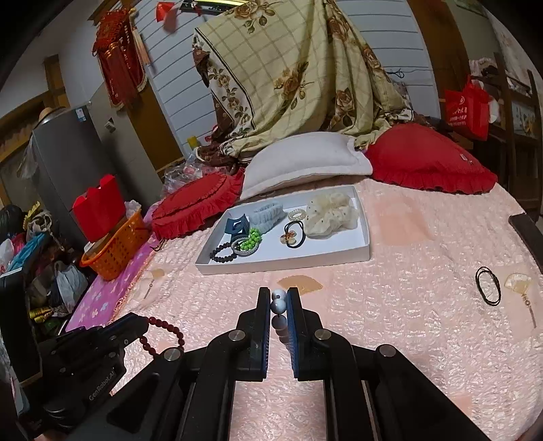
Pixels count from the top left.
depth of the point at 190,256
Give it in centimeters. The point at 190,256 sits about 49.2 centimeters away.
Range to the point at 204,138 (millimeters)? Estimated at 1244 millimeters.
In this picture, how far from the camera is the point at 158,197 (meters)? Depth: 1.634 meters.
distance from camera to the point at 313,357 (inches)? About 2.8 inches from the camera.
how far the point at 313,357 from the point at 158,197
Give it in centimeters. Around 192.3 centimeters, point to point.
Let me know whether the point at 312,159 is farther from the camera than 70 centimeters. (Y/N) N
